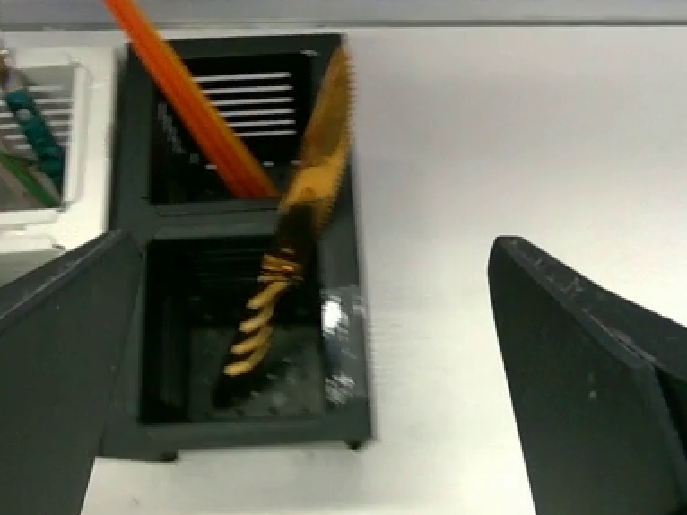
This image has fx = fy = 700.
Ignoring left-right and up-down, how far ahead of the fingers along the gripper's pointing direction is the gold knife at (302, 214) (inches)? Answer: 3.3 inches
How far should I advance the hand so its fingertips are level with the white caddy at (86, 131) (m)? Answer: 0.132 meters
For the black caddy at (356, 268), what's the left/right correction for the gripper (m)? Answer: right: 0.012 meters
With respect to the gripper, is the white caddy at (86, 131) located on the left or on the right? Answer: left
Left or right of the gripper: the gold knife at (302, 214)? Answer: left
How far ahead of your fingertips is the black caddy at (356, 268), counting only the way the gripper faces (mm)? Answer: 74 millimeters
